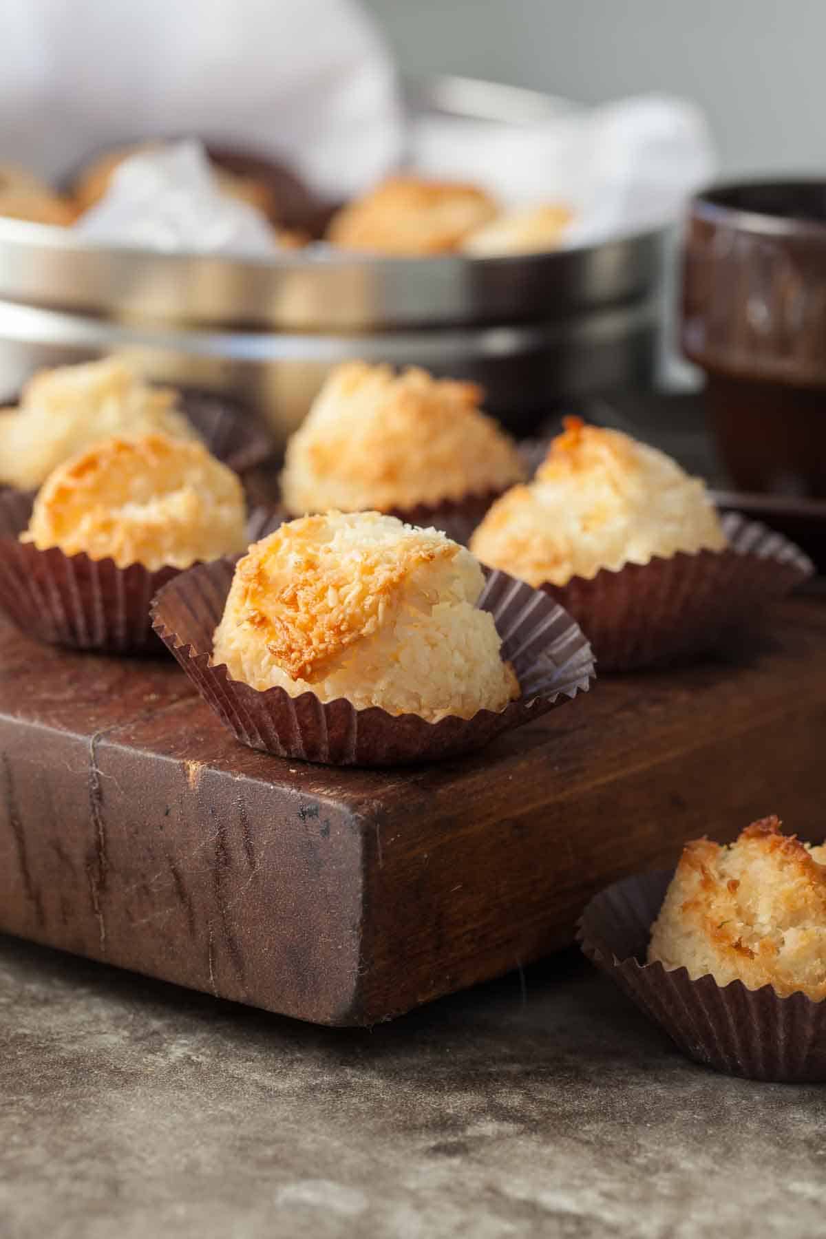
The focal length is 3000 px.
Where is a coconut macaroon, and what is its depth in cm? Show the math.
Pixel: (365, 619)
Edges: (232, 588), (511, 668)
Size in the image = sqrt((511 - 232)^2 + (668 - 588)^2) = 290 px
Real size ≈ 4.2 cm
Depth = focal length * real size / size in the image = 3000 * 4.2 / 290 = 43.4 cm
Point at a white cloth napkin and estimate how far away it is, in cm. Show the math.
Pixel: (582, 160)
Edges: (414, 155), (716, 165)
Size in the image = sqrt((716 - 414)^2 + (165 - 155)^2) = 302 px
Real size ≈ 7.2 cm
Depth = focal length * real size / size in the image = 3000 * 7.2 / 302 = 71.5 cm
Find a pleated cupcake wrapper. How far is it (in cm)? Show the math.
Pixel: (376, 727)
Edges: (186, 672), (587, 683)
Size in the image = sqrt((587 - 186)^2 + (683 - 672)^2) = 401 px
Real size ≈ 5.8 cm
Depth = focal length * real size / size in the image = 3000 * 5.8 / 401 = 43.4 cm
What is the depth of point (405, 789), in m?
0.425
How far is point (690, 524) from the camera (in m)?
0.489
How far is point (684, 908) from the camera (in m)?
0.428
